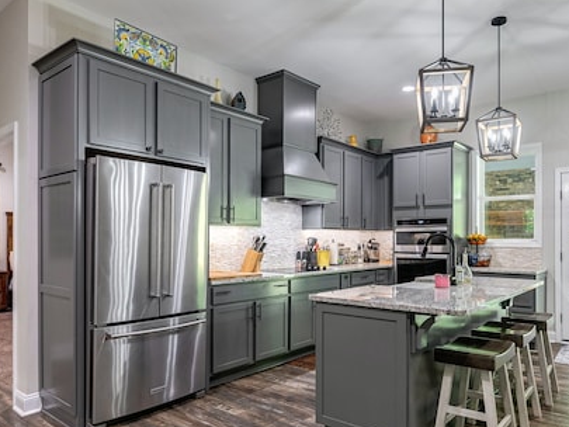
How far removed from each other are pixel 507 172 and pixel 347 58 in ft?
9.77

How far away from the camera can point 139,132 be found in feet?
11.1

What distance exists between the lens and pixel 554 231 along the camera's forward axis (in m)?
5.77

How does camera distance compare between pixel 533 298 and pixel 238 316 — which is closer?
pixel 238 316

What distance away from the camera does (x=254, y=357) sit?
4.29 m

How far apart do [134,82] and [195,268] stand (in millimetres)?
1492

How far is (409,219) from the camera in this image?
248 inches

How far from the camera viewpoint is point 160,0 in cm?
357

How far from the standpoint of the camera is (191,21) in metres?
3.92

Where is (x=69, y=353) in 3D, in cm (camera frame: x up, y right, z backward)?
(-95, -146, -305)

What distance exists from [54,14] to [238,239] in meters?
2.65

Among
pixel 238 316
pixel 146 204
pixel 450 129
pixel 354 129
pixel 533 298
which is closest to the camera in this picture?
pixel 450 129

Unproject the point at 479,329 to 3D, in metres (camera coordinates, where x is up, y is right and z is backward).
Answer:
(-0.86, 1.45, -3.39)

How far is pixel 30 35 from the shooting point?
133 inches

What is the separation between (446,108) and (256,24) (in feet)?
6.75

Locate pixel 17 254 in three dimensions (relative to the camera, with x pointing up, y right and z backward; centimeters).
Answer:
(-31, -199, -336)

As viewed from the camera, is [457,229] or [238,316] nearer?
[238,316]

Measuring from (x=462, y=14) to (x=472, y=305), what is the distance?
2550 millimetres

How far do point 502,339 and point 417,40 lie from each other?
2722mm

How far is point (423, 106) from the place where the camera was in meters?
2.64

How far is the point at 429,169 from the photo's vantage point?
615 cm

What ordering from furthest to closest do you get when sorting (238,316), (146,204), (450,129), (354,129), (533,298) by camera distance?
(354,129) → (533,298) → (238,316) → (146,204) → (450,129)

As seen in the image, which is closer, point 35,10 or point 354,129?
point 35,10
